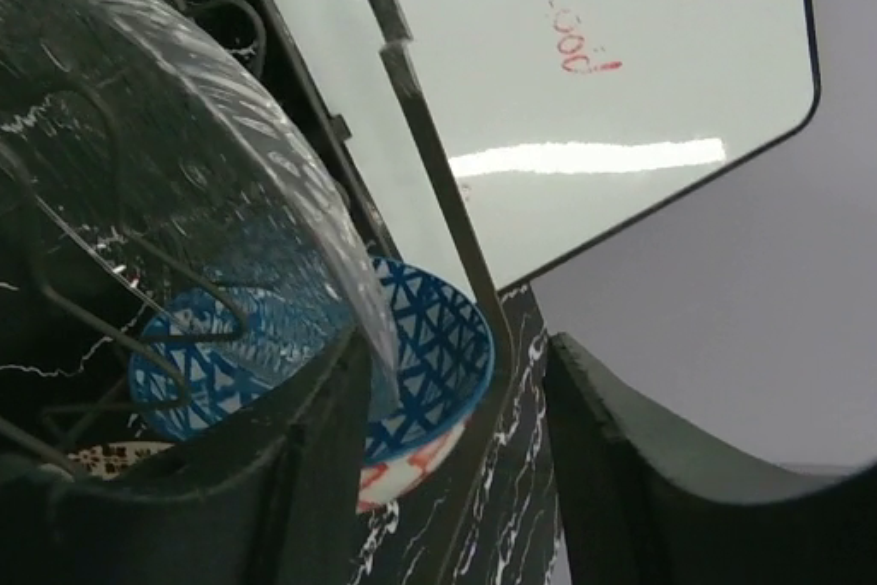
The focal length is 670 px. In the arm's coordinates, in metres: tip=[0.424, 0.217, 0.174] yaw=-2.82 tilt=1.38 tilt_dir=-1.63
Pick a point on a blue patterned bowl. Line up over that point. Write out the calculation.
Blue patterned bowl: pixel (426, 334)
Spot straight below the gripper: (36, 380)
Gap right in the picture ≈ 0.070 m
Gap up in the picture ≈ 0.017 m
Picture right, in the arm's axes = (cos(yaw), sin(yaw)) = (cos(-2.82), sin(-2.82)) = (-0.949, -0.316)
Picture up, in the arm's axes = (-sin(yaw), cos(yaw)) = (0.316, -0.949)
Move = gap right × picture right + gap up × picture up = 0.070 × (-0.949, -0.316) + 0.017 × (0.316, -0.949) = (-0.061, -0.038) m
New position = tip + move = (0.424, 0.217) + (-0.061, -0.038) = (0.363, 0.179) m
Length of the move = √((-0.061)² + (-0.038)²) = 0.072 m
Already lined up (within 0.02 m)? 0.072 ≥ 0.02, so no
